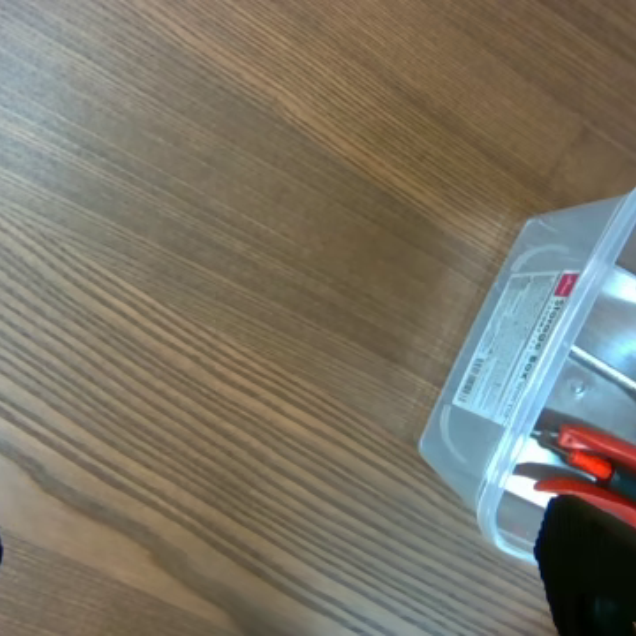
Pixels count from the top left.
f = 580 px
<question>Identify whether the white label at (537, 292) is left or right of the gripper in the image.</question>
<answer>For the white label at (537, 292), it's right.</answer>
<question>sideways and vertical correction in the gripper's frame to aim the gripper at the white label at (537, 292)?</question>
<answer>Shift 13.2 cm right and 4.1 cm down.</answer>
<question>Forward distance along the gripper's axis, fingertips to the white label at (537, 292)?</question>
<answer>Still 19.1 cm.</answer>
